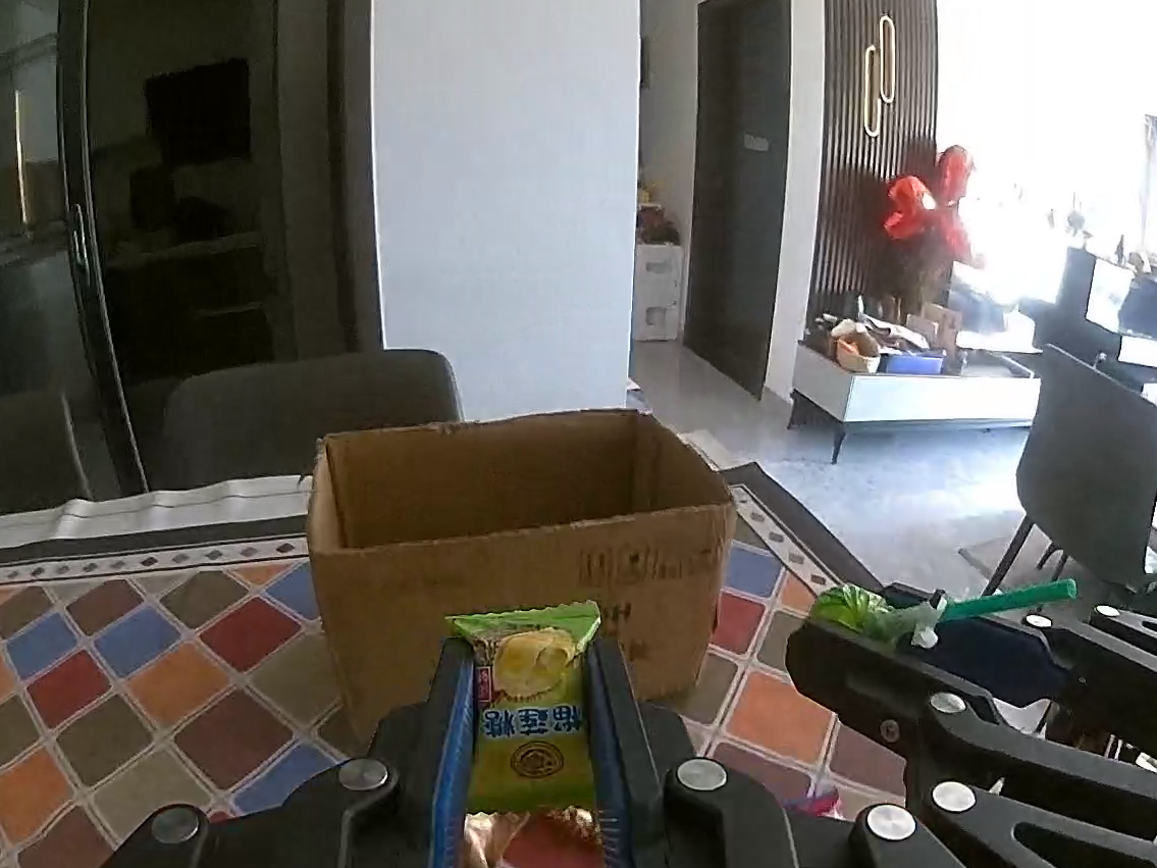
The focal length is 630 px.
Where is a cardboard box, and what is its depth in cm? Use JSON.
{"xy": [500, 488], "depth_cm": 45.3}
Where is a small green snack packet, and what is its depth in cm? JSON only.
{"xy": [528, 653], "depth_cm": 11.5}
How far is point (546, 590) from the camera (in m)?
0.326
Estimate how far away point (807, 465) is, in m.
2.294
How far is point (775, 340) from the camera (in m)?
2.668
